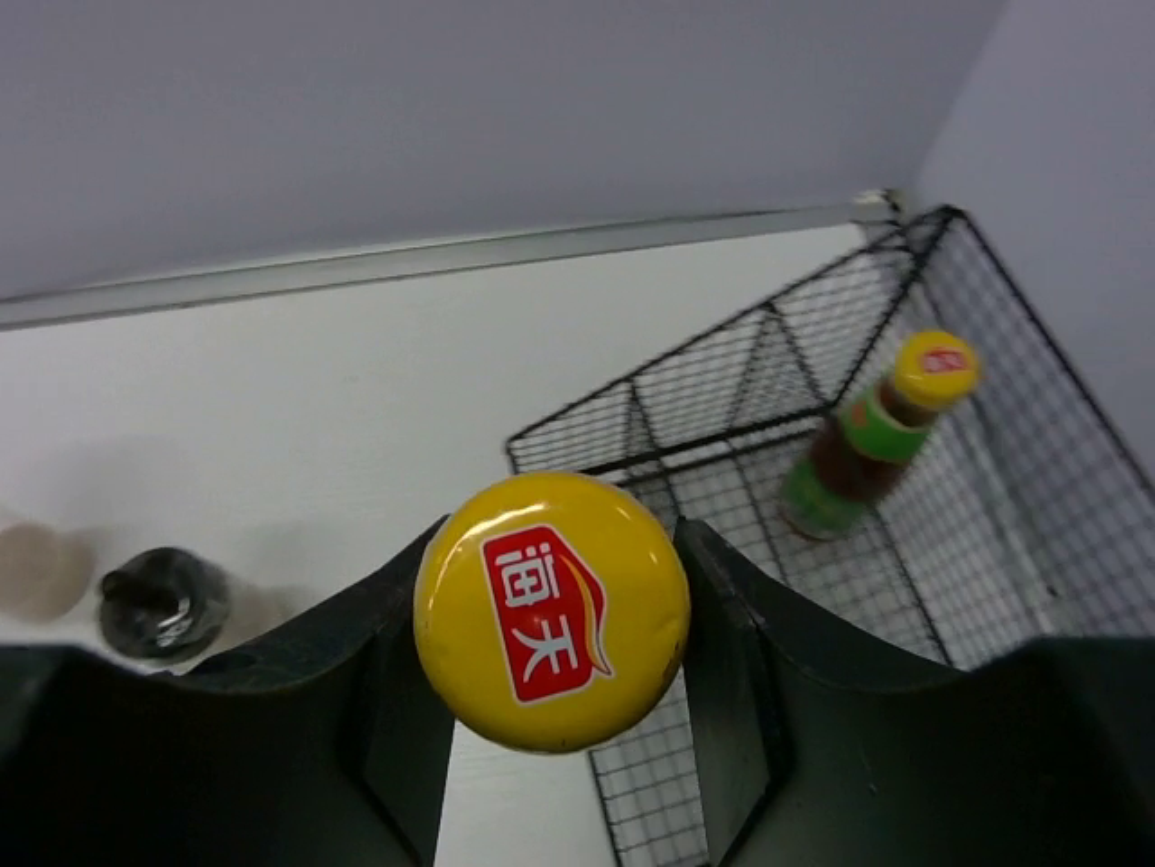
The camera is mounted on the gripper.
The estimated width of the yellow cap at <551, 600> is 35 mm.
Comparing the yellow cap at <551, 600> with the basket sauce bottle at <872, 438>, the object at greater depth is the basket sauce bottle.
